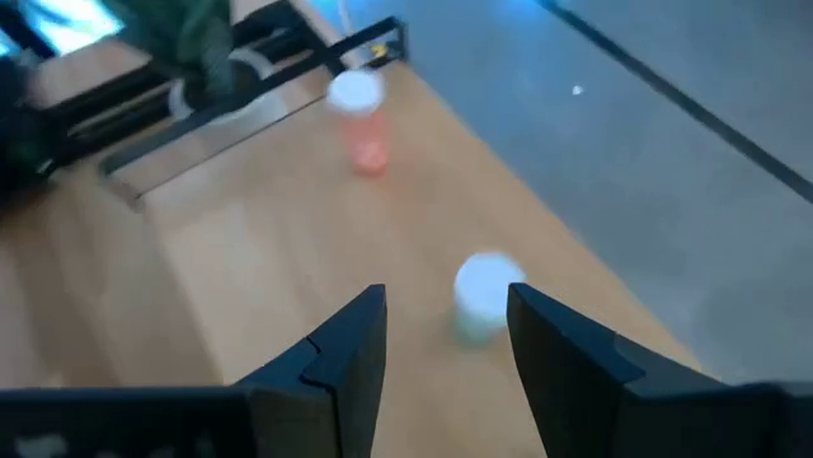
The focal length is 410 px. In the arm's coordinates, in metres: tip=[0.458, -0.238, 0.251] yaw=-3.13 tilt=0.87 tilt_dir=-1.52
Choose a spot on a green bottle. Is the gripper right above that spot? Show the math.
Green bottle: pixel (484, 295)
Where the gripper would land: (448, 372)
Offset right in the picture ≈ 0.013 m
Offset up in the picture ≈ 0.016 m
Picture right, in the arm's axes = (cos(yaw), sin(yaw)) = (cos(-3.13), sin(-3.13)) = (-1.000, -0.012)
Picture up, in the arm's axes = (-sin(yaw), cos(yaw)) = (0.012, -1.000)
Move = offset right × picture right + offset up × picture up = 0.013 × (-1.000, -0.012) + 0.016 × (0.012, -1.000) = (-0.013, -0.016) m
Goal = tip + move = (0.458, -0.238) + (-0.013, -0.016) = (0.445, -0.254) m
Distance to move = √((-0.013)² + (-0.016)²) = 0.021 m
Lined up (within 0.02 m)? 0.021 ≥ 0.02, so no
